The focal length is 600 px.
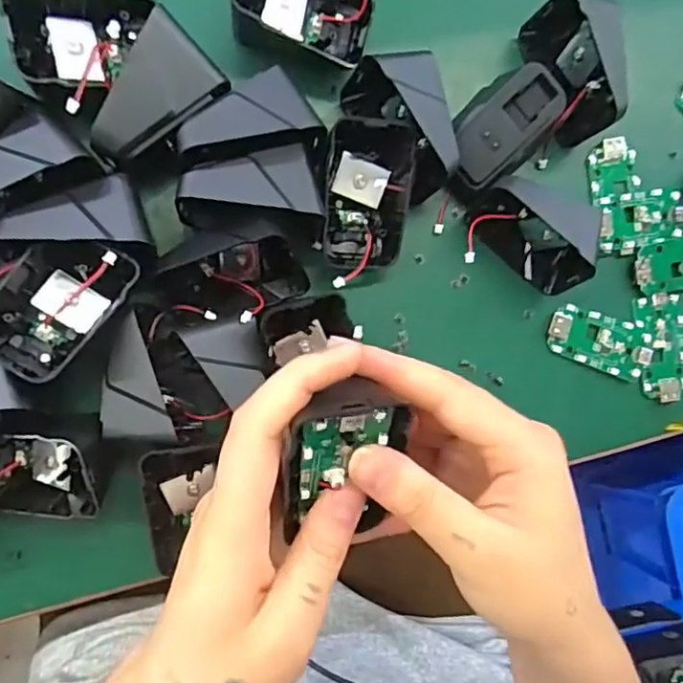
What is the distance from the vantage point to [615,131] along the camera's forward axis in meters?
0.356

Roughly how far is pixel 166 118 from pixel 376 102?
0.111 metres

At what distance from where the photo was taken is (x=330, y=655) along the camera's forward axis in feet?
1.181

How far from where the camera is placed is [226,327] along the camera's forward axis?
0.942 ft

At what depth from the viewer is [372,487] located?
0.205 metres

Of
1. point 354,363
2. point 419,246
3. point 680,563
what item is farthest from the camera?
point 680,563

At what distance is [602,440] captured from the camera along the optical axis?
34.9cm

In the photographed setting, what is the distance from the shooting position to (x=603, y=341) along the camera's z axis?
34.7 centimetres

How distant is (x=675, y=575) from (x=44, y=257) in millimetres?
515

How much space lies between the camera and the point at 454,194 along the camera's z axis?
0.340 m

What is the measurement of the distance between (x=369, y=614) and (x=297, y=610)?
20.2 centimetres

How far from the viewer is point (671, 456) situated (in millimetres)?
618

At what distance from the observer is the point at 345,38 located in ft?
1.076

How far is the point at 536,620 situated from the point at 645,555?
417mm

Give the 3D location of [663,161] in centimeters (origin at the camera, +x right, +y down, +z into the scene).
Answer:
(18.9, -10.4, 36.0)

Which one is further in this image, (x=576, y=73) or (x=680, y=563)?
(x=680, y=563)

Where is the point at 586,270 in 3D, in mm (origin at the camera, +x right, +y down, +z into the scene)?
(128, -36, 315)

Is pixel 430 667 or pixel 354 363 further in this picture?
pixel 430 667

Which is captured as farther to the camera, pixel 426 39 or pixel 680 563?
pixel 680 563

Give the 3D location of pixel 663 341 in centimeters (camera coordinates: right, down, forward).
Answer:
(19.2, 0.1, 35.5)

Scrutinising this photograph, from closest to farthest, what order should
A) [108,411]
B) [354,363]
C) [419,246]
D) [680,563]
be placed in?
[354,363] < [108,411] < [419,246] < [680,563]

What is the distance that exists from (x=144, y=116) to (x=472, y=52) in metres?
0.189

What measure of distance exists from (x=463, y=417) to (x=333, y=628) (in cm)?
23.1
